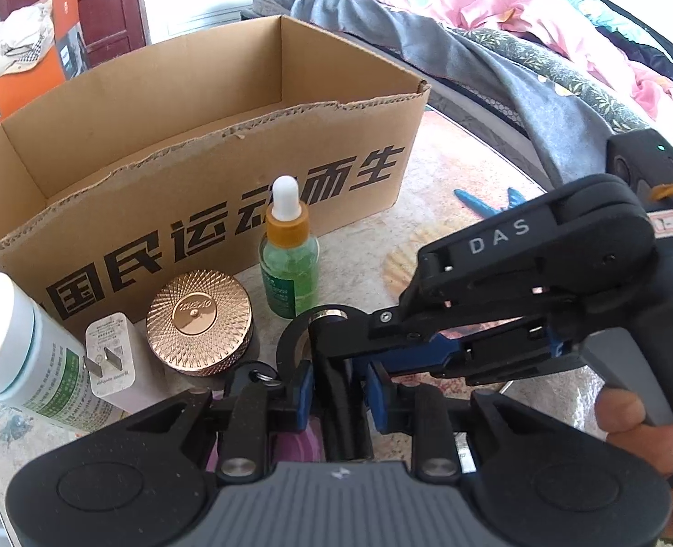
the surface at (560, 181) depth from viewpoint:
32 cm
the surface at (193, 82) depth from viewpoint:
28 cm
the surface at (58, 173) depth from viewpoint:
25 cm
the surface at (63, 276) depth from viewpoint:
13 cm
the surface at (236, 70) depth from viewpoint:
30 cm
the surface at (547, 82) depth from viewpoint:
34 cm
